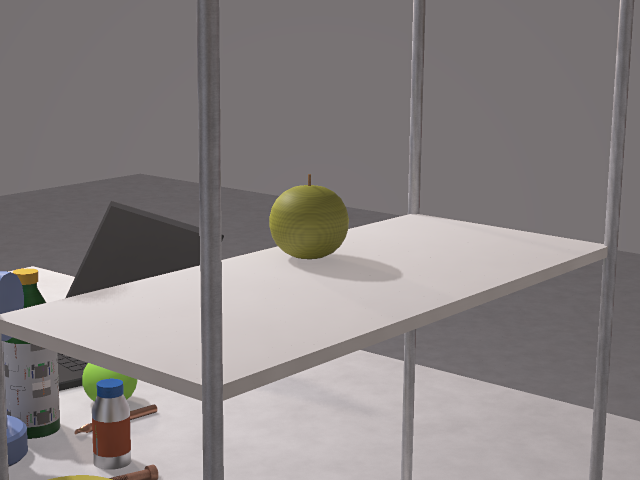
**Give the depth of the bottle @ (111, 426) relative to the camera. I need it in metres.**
1.30

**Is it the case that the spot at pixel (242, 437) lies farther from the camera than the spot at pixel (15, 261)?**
no

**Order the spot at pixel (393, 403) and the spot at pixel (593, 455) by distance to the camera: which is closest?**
spot at pixel (593, 455)

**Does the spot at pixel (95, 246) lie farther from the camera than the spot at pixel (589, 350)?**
no

